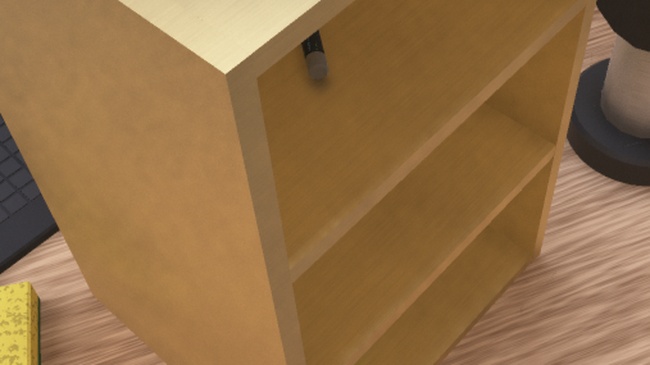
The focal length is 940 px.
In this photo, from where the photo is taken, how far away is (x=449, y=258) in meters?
0.598

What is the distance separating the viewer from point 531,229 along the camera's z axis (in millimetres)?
733

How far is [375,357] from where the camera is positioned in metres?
0.711

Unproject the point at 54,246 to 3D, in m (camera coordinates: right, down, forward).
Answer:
(-0.230, 0.054, 0.805)

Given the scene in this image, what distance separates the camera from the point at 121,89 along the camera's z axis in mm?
396

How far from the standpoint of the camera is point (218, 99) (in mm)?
329

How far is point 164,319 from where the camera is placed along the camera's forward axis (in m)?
0.632

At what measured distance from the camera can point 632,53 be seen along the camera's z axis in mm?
732

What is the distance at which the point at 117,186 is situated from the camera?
501 millimetres

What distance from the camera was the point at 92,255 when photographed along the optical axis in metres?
0.668

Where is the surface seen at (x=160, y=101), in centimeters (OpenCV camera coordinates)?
(-6.5, -3.2, 37.2)
